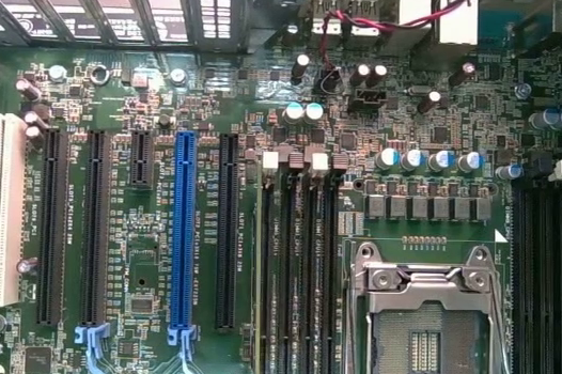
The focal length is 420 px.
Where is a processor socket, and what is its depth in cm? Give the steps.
Position in the image: (424, 342)
Opposite edges: (345, 349), (505, 354)
Apparent size = sqrt((505 - 345)^2 + (354 - 349)^2) = 160 px
Real size ≈ 7.7 cm
Depth = focal length * real size / apparent size = 420 * 7.7 / 160 = 20.2 cm
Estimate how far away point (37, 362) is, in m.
0.196
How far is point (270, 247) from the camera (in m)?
0.200
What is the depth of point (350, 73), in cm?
20.7
